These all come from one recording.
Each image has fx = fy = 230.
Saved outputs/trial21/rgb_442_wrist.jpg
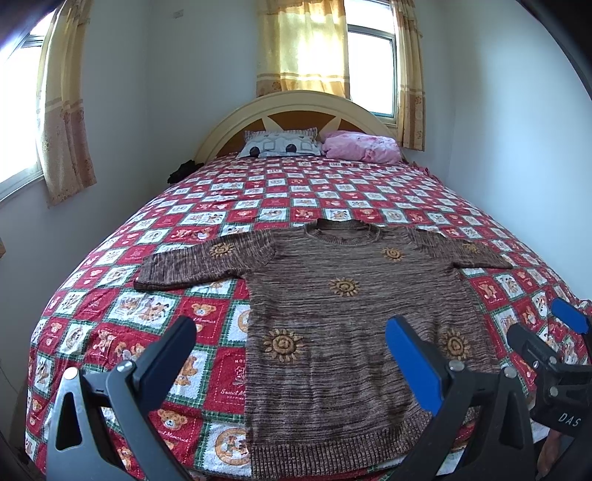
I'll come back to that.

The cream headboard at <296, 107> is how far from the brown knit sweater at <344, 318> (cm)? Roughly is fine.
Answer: about 181 cm
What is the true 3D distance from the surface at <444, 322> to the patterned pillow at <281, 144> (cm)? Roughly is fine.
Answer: about 155 cm
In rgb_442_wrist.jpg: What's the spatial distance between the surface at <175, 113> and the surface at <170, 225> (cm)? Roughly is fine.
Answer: about 169 cm
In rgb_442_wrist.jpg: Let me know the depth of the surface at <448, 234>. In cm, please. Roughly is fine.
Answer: about 56 cm
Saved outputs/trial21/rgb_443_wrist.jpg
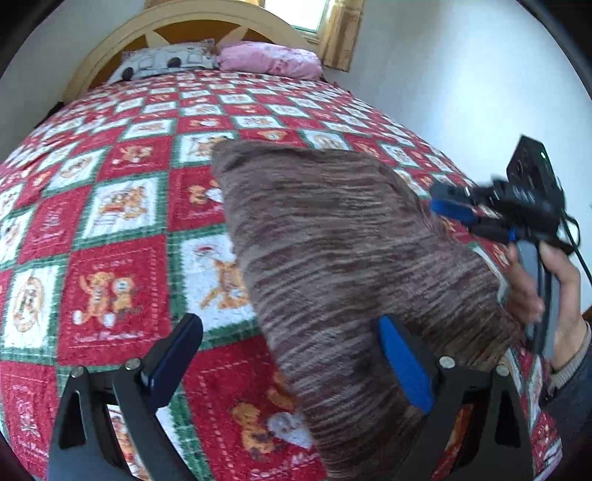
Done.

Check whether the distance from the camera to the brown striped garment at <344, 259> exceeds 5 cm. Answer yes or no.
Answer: yes
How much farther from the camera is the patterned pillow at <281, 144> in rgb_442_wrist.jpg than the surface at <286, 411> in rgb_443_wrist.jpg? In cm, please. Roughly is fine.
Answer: 141 cm
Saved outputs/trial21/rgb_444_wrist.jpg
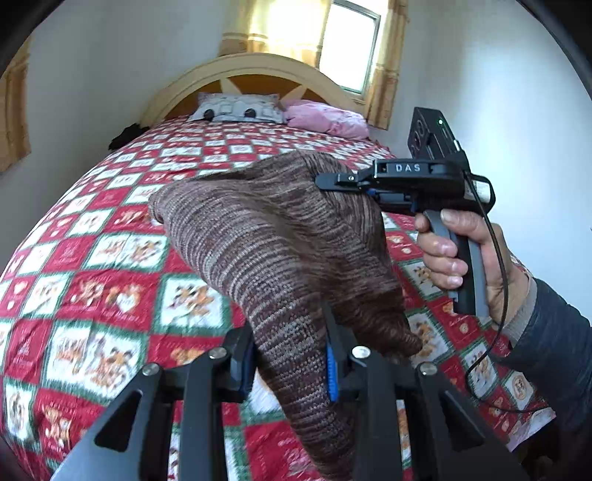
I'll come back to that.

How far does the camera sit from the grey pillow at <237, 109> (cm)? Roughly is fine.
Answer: about 121 cm
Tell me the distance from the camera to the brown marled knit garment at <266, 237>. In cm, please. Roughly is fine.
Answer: about 12 cm
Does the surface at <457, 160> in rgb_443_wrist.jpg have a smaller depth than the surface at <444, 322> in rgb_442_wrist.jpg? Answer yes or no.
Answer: no
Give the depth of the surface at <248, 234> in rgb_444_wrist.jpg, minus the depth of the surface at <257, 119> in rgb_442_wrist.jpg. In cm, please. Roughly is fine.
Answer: -153 cm
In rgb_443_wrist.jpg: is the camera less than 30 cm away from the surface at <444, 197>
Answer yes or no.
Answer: yes
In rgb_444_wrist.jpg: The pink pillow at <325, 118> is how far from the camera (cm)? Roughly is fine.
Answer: about 127 cm
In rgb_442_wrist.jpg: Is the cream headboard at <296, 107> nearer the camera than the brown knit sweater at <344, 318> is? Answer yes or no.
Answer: no
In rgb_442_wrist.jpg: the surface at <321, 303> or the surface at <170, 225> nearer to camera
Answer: the surface at <321, 303>
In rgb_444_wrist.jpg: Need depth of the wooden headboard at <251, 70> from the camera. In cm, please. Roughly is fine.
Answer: about 124 cm
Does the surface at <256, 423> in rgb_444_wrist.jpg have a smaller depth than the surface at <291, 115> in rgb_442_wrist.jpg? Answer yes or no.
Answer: yes
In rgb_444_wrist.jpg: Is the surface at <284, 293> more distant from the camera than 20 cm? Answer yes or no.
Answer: no
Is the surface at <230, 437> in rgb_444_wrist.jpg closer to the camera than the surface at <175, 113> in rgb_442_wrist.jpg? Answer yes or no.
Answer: yes
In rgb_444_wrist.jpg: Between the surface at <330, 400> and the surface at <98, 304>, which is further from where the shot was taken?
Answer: the surface at <98, 304>
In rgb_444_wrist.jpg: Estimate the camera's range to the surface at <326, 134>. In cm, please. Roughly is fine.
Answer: about 128 cm
